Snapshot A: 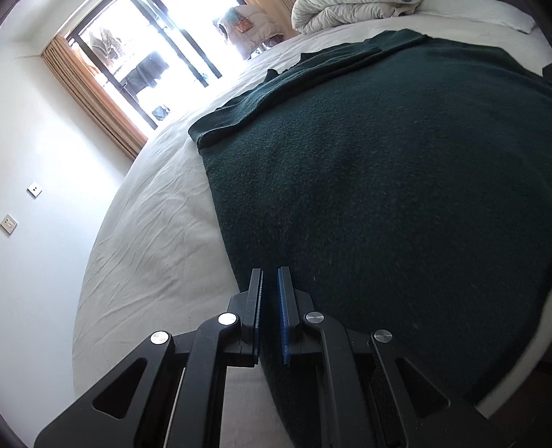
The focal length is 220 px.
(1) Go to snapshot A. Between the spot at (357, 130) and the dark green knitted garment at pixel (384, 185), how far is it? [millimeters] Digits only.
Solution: 74
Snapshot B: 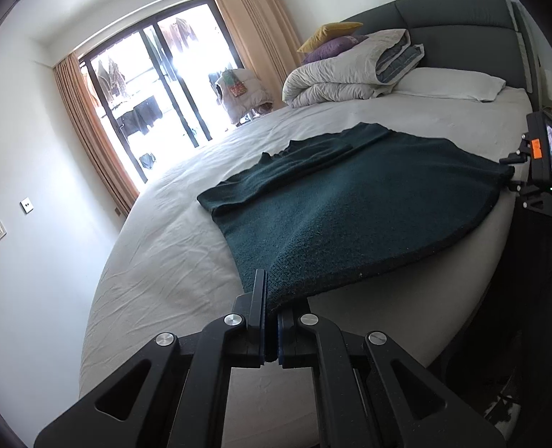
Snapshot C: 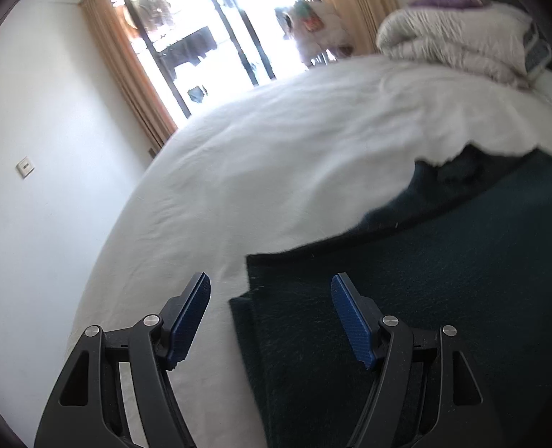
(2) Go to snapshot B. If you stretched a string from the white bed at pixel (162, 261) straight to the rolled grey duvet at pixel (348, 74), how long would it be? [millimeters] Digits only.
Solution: 1251
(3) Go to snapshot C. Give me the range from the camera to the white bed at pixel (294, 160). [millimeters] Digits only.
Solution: 324
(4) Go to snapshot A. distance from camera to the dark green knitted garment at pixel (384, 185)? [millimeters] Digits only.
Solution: 132
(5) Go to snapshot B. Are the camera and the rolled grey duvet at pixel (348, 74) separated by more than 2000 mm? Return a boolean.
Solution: false
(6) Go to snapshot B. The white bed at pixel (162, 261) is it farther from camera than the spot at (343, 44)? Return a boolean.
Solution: false
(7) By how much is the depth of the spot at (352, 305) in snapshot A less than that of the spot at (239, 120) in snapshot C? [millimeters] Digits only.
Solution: 504
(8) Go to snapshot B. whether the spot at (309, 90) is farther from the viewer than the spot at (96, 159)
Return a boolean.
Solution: false
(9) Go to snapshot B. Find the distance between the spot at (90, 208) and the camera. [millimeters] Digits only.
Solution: 1529
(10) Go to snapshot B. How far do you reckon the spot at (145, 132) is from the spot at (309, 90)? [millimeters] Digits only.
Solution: 2084
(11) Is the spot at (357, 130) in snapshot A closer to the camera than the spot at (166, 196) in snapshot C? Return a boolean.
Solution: true
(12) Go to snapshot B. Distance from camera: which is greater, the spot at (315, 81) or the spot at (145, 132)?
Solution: spot at (145, 132)
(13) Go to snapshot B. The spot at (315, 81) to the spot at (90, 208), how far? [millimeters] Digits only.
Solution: 2157
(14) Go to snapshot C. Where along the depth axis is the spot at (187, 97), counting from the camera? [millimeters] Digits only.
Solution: 1964
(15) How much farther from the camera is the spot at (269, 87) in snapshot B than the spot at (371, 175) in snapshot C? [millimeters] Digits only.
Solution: 2021
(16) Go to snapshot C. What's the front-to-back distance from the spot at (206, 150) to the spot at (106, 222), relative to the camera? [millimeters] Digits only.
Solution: 640
